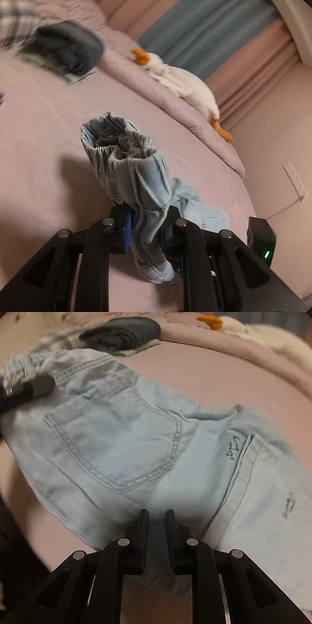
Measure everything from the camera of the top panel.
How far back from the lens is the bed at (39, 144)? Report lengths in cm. 18.0
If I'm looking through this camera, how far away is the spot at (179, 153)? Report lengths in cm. 48.4
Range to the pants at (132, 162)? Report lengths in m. 0.077
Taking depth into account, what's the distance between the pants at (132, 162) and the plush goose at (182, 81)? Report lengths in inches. 30.9
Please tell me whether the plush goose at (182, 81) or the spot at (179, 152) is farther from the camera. plush goose at (182, 81)
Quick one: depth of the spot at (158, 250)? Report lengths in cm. 8.6
